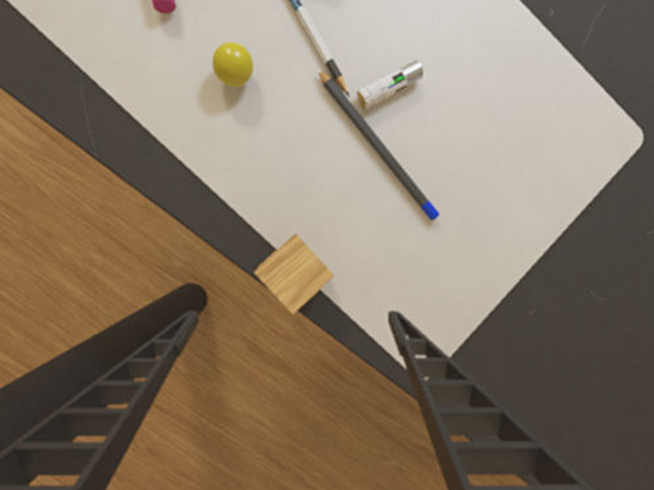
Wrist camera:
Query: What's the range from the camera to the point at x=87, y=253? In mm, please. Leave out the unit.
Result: 904
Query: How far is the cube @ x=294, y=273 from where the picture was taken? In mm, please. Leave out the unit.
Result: 232
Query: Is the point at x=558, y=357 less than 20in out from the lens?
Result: Yep
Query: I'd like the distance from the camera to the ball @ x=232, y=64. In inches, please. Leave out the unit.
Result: 9.0
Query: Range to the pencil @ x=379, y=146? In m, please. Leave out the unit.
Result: 0.262
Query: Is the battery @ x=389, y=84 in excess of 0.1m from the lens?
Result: Yep
